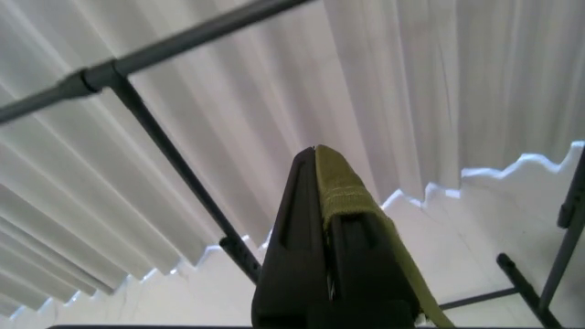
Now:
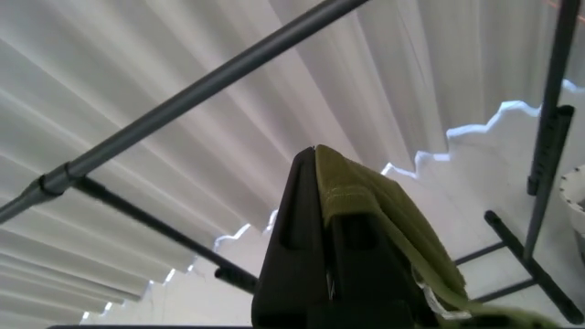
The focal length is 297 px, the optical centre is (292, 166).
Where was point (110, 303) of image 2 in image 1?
[79, 292]
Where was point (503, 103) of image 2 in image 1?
[523, 154]
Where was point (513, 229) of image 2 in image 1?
[527, 277]
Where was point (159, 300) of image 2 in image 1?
[133, 297]
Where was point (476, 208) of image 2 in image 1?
[488, 250]
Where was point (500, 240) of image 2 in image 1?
[512, 286]
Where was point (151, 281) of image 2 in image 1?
[129, 276]
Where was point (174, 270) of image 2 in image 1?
[155, 269]
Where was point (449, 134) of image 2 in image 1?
[463, 173]
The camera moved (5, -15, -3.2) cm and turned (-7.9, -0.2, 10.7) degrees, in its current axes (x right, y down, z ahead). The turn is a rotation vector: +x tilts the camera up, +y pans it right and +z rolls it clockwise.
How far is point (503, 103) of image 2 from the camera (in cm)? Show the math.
Match in image 1: (523, 154)
Lens distortion: small
Without the rotation = (523, 154) rotated by (7.9, 0.2, -10.7) degrees = (520, 68)
Shift in y = 68 - 103 = -35 px
Pixels from centre = 68 - 166 = -98 px
Depth = (focal length * move down - pixels from centre * move ahead) / shift = (297 * (-15) - (-98) * (-3.2)) / (-35) = (-4455 - 313.6) / (-35) = -4768.6 / (-35) = 136.2 cm
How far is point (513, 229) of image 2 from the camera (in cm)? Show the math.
Match in image 1: (527, 277)
Lens distortion: small
Without the rotation = (527, 277) rotated by (7.9, 0.2, -10.7) degrees = (534, 189)
Shift in y = 189 - 229 = -40 px
Pixels from centre = 189 - 166 = 23 px
Depth = (focal length * move down - pixels from centre * move ahead) / shift = (297 * (-15) - 23 * (-3.2)) / (-40) = (-4455 - (-73.6)) / (-40) = -4381.4 / (-40) = 109.5 cm
